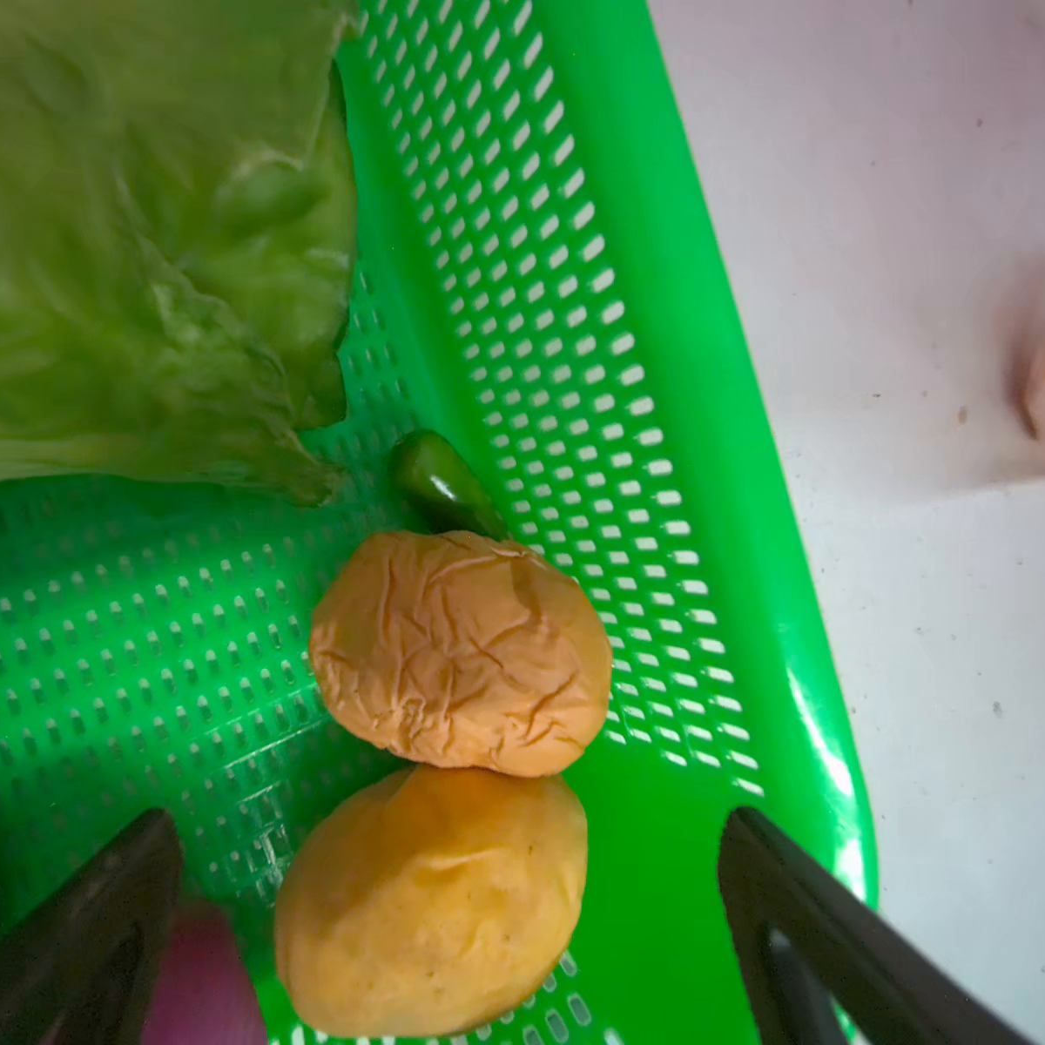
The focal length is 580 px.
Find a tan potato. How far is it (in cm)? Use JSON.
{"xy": [428, 905], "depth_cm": 14.5}
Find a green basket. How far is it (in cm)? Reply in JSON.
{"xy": [109, 603], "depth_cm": 17.6}
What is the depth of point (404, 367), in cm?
20.2
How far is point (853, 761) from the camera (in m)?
0.136
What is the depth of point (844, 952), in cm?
6.6
